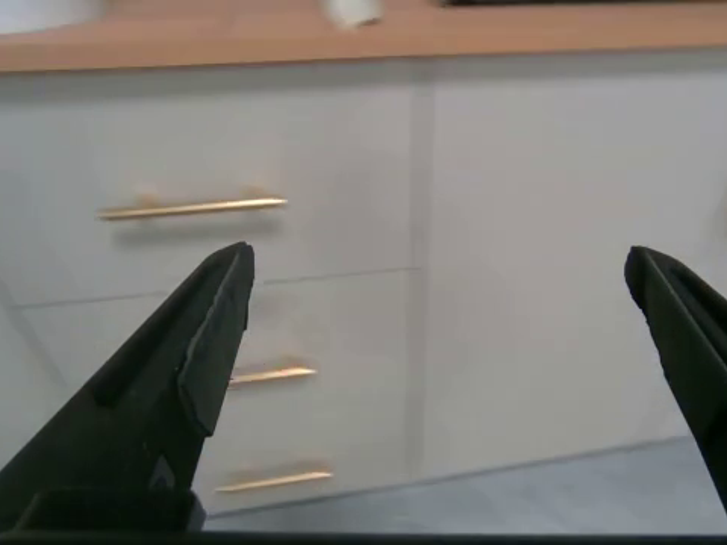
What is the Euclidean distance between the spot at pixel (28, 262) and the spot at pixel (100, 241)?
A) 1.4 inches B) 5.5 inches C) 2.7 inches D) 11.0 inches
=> C)
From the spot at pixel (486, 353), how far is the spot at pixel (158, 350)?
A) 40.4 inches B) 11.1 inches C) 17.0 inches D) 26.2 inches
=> D)
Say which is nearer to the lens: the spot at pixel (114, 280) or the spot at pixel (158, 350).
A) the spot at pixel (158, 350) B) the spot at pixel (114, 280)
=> A)
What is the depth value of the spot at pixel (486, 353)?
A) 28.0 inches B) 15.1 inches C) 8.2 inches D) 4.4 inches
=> A)
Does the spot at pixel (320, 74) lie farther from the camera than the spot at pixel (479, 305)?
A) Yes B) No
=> B)
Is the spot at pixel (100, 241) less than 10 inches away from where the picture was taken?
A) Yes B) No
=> B)
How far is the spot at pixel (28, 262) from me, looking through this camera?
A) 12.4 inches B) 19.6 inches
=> B)
